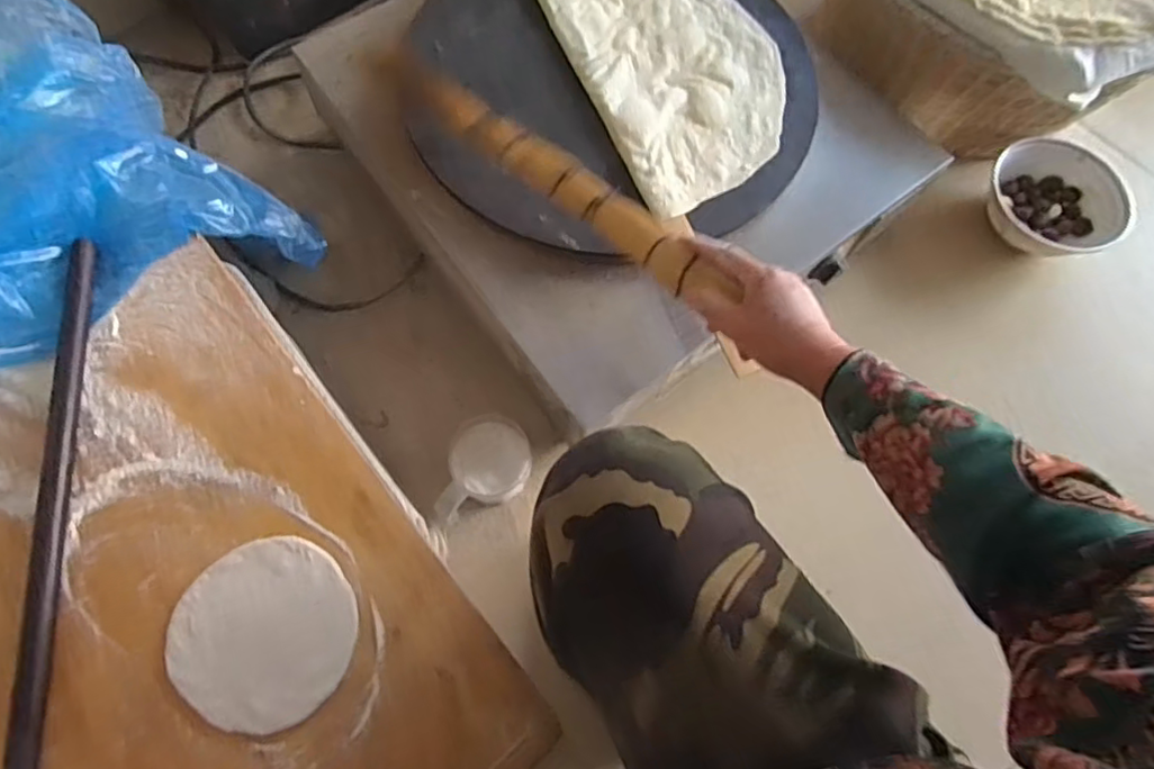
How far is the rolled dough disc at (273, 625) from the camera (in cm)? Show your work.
Endpoints: (260, 539), (260, 739)
True size ≈ 14.9 cm
Apparent size = 739 - 539 = 200 px
Focal length ≈ 680 px
Depth = focal length × true size / apparent size = 680 × 14.9 / 200 = 50.7 cm
